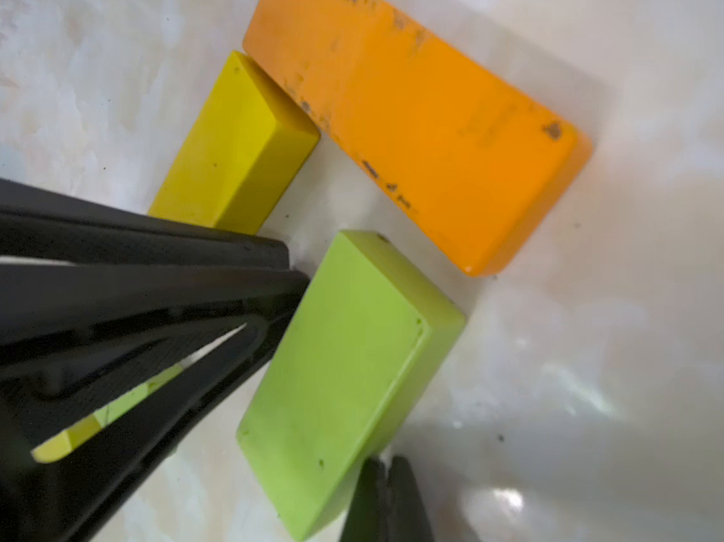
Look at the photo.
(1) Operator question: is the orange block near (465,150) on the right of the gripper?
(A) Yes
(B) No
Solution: (A) Yes
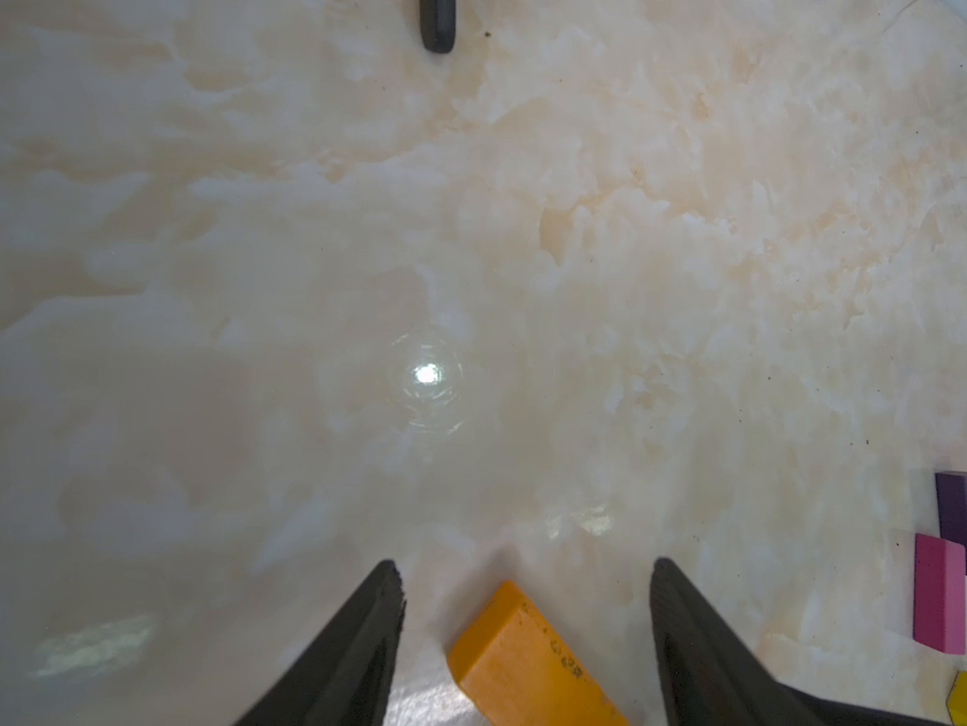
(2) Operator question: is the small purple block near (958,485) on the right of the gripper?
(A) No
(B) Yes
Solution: (B) Yes
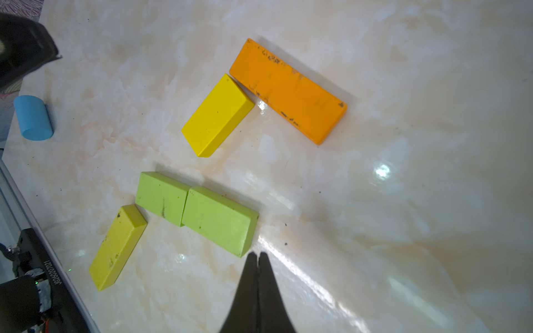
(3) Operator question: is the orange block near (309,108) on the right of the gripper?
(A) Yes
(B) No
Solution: (A) Yes
